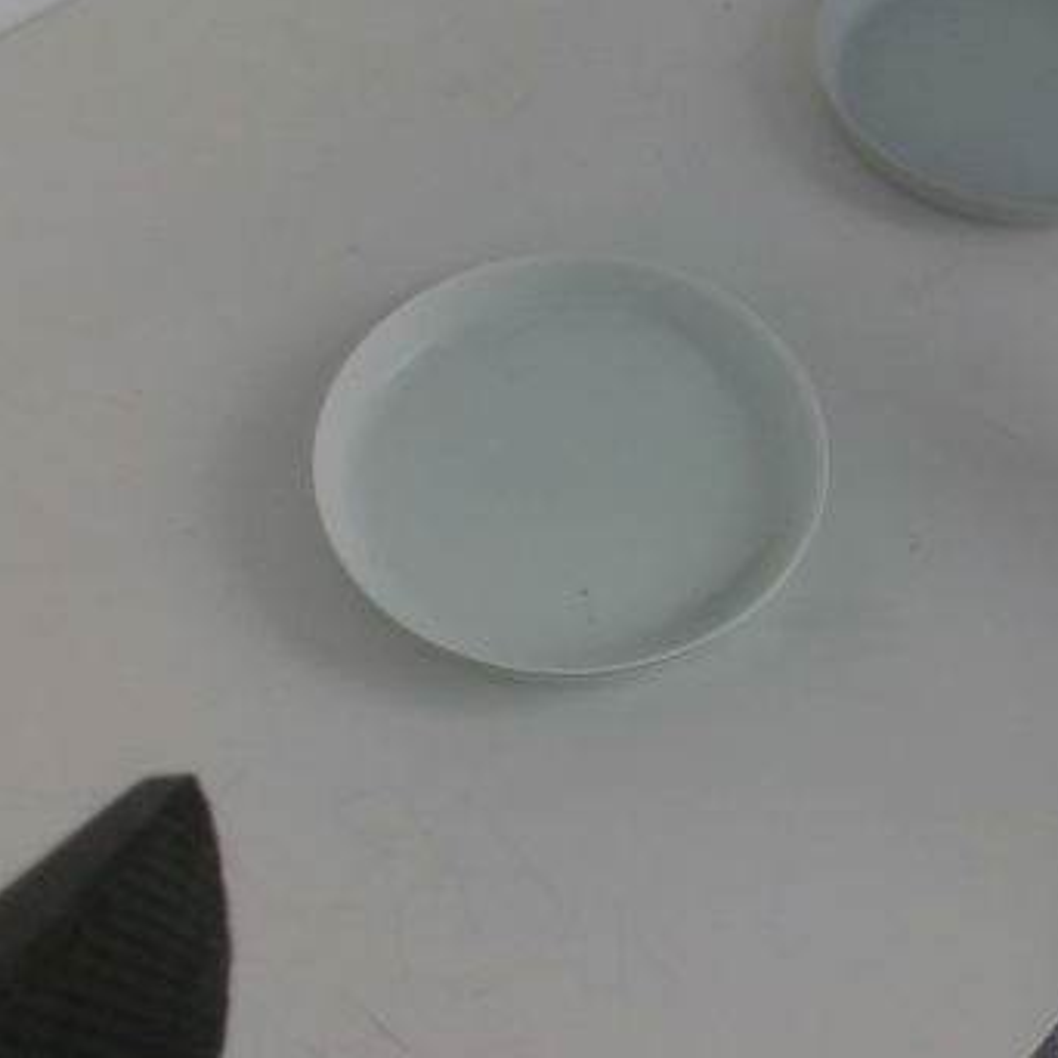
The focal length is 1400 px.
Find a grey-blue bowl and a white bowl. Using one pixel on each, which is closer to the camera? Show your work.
Grey-blue bowl: at (1025, 75), depth ≈ 66.3 cm
White bowl: at (570, 459), depth ≈ 53.5 cm
Comparison: 53.5 < 66.3
Closer to the camera: white bowl
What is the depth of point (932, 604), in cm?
50.4
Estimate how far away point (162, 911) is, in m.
0.104
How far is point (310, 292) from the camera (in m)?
0.588
